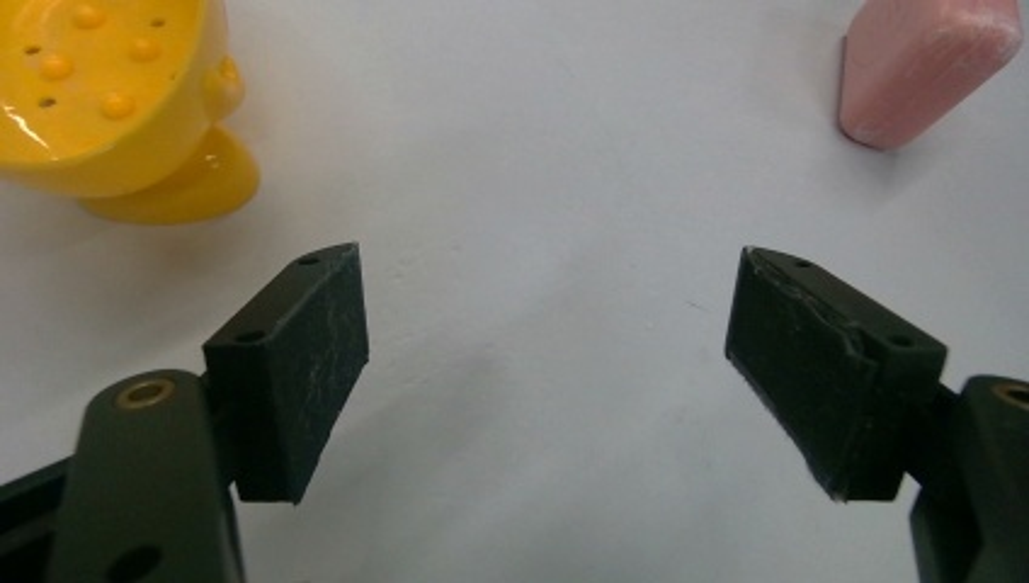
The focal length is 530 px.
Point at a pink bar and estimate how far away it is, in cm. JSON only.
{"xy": [923, 64], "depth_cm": 17.7}
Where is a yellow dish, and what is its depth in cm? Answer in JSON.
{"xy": [115, 103], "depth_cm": 13.7}
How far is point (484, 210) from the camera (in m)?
0.170
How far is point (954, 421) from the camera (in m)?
0.066
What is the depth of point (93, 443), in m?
0.061
